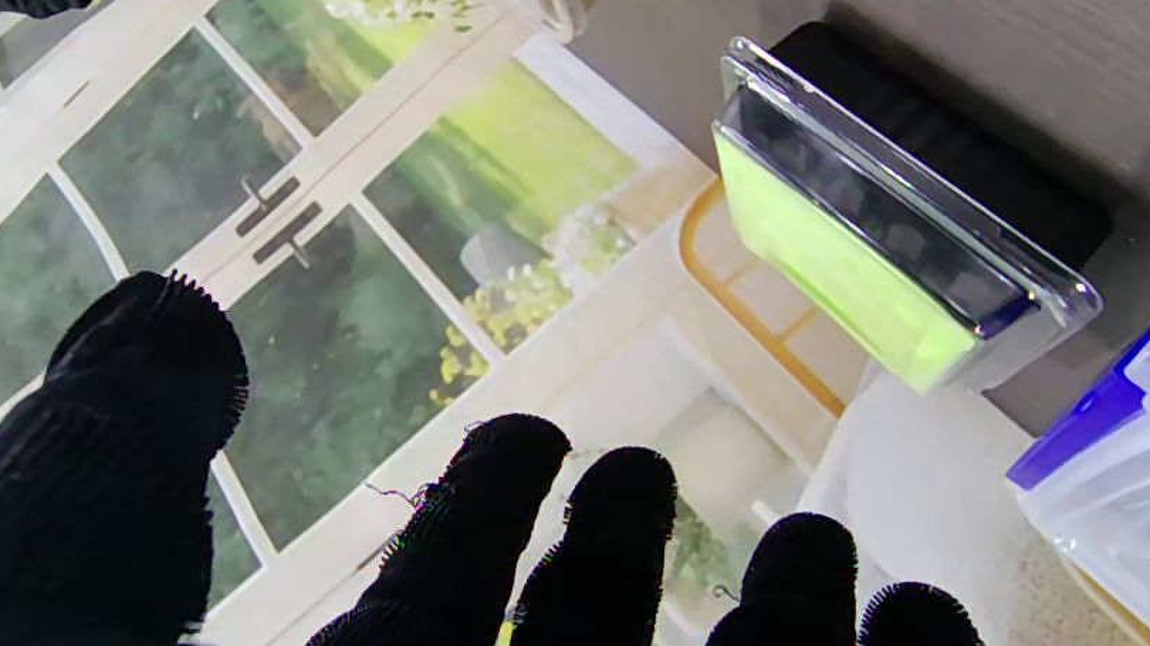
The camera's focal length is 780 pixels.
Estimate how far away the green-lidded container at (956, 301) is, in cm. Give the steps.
True size ≈ 14.1 cm
Edge pixels: (715, 127), (1036, 359)
Size in the image = √((1036 - 715)² + (359 - 127)²) = 396 px
Depth = focal length · true size / size in the image = 780 · 14.1 / 396 = 27.8 cm
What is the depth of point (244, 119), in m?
0.725
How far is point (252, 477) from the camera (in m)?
0.577
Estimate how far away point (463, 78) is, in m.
0.668
